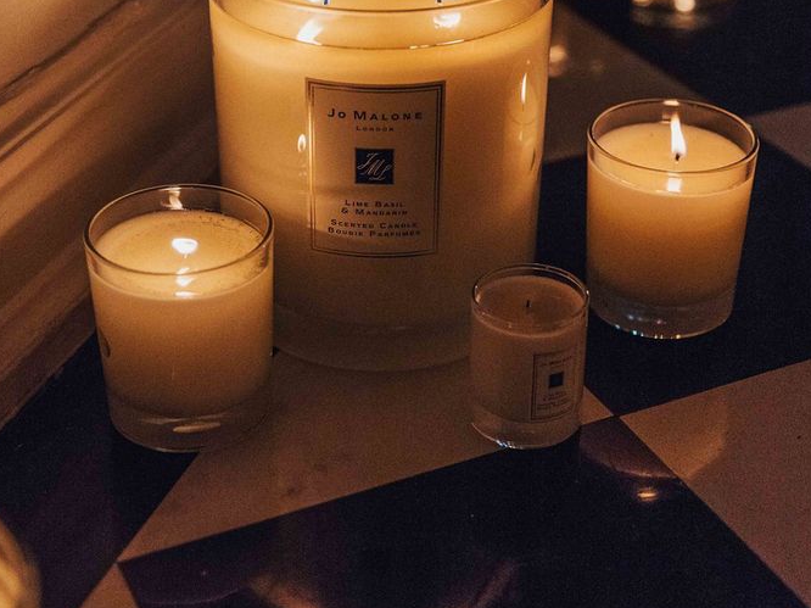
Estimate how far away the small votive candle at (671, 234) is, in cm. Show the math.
Opposite edges: (671, 99), (671, 339)
Physical size ≈ 13.3 cm
Size in the image = 339 - 99 = 240 px
Focal length ≈ 1420 px
Depth = focal length · physical size / size in the image = 1420 · 13.3 / 240 = 78.7 cm
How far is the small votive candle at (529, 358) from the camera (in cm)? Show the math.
Opposite edges: (531, 265), (524, 450)
Physical size ≈ 9.1 cm
Size in the image = √((531 - 524)² + (450 - 265)²) = 185 px
Depth = focal length · physical size / size in the image = 1420 · 9.1 / 185 = 69.8 cm
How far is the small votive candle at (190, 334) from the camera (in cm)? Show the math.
Opposite edges: (179, 185), (179, 452)
Physical size ≈ 13.1 cm
Size in the image = 452 - 185 = 267 px
Depth = focal length · physical size / size in the image = 1420 · 13.1 / 267 = 69.7 cm
